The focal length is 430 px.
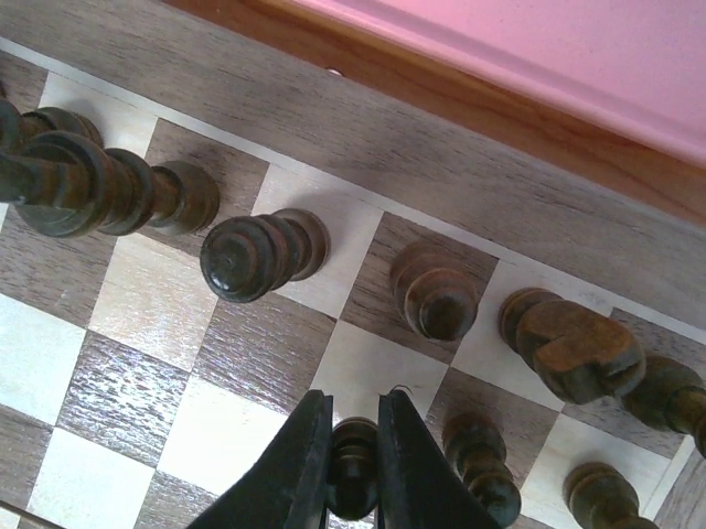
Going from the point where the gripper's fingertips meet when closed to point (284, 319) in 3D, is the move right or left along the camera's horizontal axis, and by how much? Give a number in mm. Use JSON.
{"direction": "left", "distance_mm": 19}

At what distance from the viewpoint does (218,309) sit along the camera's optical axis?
112mm

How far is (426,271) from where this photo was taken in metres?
0.08

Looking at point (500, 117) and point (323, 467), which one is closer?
point (323, 467)

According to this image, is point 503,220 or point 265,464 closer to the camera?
point 265,464

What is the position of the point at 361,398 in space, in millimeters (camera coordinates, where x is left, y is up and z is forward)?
(-2, -35, 112)

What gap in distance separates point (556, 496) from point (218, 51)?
14.2cm

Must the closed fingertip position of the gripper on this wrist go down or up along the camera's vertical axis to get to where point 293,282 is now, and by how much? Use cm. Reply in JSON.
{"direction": "up", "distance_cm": 2.9}

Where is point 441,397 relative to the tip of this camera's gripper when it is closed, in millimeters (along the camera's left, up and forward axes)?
(-22, -1, 15)

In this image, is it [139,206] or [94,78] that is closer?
[139,206]

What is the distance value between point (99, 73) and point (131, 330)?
0.217 ft

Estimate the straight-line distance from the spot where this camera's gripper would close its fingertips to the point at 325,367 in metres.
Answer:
0.02

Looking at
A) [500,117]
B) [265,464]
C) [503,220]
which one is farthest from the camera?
[500,117]

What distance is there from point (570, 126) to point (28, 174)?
0.422 ft

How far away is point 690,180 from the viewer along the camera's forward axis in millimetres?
124

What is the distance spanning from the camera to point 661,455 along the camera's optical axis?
0.11m

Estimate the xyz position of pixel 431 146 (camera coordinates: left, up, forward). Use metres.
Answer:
(-0.019, 0.028, 0.104)

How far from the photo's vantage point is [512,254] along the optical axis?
0.11 m

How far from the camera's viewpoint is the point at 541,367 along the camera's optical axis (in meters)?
0.08

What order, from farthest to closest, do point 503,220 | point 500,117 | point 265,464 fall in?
point 500,117 → point 503,220 → point 265,464

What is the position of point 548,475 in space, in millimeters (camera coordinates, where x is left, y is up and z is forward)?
(-51, -55, 111)

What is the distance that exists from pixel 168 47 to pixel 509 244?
3.81 inches

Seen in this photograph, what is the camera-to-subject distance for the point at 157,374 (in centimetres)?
11.5

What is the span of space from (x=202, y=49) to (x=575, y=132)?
4.10 inches

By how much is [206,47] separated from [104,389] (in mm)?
93

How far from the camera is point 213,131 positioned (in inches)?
4.22

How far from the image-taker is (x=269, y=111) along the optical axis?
0.347 feet
